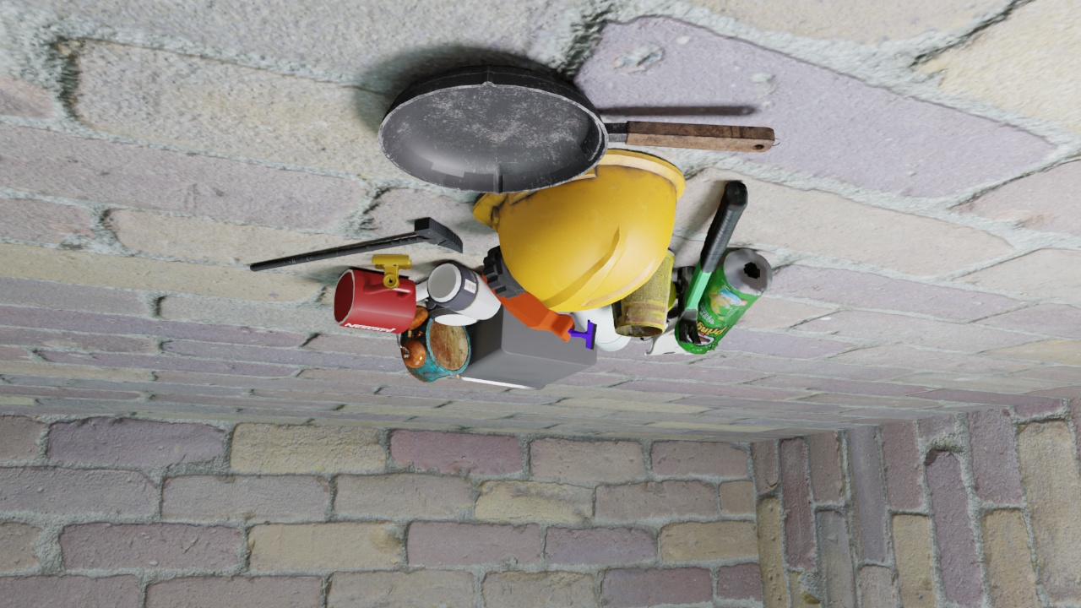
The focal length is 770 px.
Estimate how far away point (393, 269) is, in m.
1.04
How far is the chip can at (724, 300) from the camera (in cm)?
112.8
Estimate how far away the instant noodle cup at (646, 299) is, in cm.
105.9
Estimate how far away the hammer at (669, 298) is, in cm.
121.8
